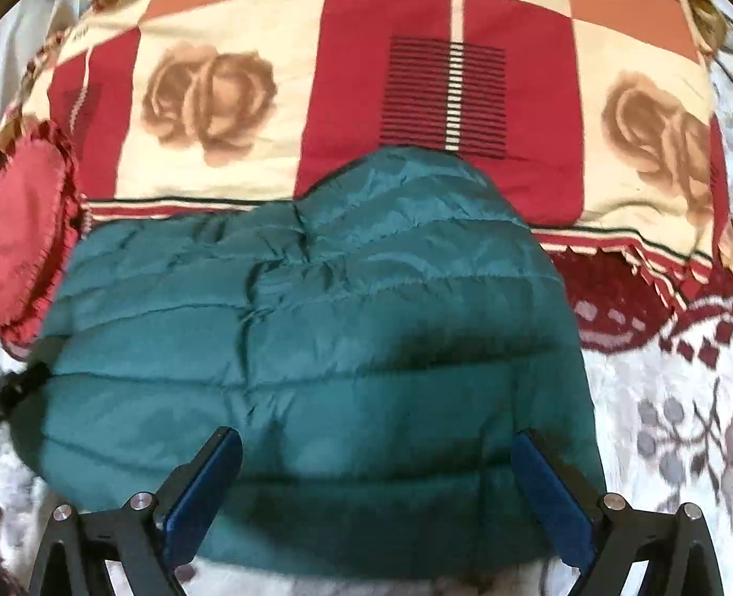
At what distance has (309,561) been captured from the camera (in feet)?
0.306

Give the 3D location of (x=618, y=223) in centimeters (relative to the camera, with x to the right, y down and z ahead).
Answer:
(25.2, -8.5, 25.2)

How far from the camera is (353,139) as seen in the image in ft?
0.938

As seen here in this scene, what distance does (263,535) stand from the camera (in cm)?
9.8

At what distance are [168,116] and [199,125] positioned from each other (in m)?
0.060

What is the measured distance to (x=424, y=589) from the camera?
108 mm

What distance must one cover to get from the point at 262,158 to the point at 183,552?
327 mm

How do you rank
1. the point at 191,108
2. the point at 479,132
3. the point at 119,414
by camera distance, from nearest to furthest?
1. the point at 119,414
2. the point at 479,132
3. the point at 191,108

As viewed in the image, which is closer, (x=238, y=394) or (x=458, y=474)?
(x=458, y=474)

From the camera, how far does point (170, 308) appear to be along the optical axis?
159 mm

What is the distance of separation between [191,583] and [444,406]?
18.0 cm

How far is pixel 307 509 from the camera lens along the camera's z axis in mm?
102

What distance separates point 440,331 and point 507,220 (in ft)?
0.310

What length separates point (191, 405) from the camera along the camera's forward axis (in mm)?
130

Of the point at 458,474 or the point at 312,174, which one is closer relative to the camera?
the point at 458,474

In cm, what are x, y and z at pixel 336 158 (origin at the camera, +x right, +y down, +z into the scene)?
(-2.9, -13.4, 29.2)

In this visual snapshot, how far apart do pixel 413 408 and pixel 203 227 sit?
218 mm

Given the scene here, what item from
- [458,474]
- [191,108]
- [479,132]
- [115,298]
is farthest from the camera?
[191,108]

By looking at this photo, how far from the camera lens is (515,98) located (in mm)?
254

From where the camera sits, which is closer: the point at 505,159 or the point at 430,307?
the point at 430,307

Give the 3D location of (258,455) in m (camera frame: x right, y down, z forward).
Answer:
(-0.045, 0.062, 0.116)

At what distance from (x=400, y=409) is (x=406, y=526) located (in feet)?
0.148

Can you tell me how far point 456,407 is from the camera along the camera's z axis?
0.117m
